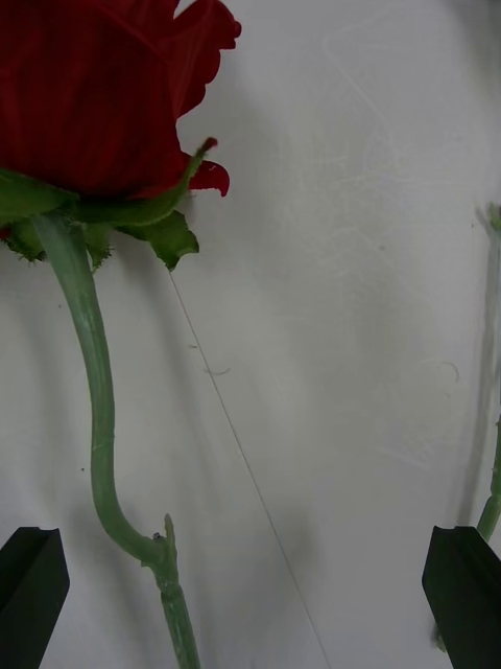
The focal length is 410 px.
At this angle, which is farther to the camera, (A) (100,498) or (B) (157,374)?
(B) (157,374)

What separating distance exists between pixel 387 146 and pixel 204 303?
0.09 m

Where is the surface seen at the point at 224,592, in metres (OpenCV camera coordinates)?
(-0.008, 0.086, 0.136)

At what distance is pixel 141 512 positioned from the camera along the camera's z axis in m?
0.13

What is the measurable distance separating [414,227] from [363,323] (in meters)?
0.04

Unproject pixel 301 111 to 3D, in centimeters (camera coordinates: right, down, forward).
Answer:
(1.7, -7.3, 13.2)

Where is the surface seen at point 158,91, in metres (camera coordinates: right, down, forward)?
(-0.014, -0.039, 0.065)

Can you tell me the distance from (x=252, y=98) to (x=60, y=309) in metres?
0.09

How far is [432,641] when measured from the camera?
0.533 ft

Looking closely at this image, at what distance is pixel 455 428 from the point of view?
0.16m

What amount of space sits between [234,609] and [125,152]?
5.62 inches

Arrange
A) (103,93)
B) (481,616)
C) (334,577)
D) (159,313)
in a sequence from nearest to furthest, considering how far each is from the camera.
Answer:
(103,93)
(481,616)
(159,313)
(334,577)

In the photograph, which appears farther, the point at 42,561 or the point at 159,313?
the point at 159,313

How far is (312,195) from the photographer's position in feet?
0.44

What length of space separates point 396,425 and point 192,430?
0.07 meters

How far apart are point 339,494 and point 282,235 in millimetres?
93

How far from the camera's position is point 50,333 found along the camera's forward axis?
4.54 inches

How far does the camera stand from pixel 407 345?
0.15m

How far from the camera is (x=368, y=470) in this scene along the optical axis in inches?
5.84

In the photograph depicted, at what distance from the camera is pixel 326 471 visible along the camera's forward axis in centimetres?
14.3

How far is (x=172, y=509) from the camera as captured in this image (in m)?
0.13

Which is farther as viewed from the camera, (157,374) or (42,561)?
(157,374)

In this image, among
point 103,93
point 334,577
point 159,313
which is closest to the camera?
point 103,93
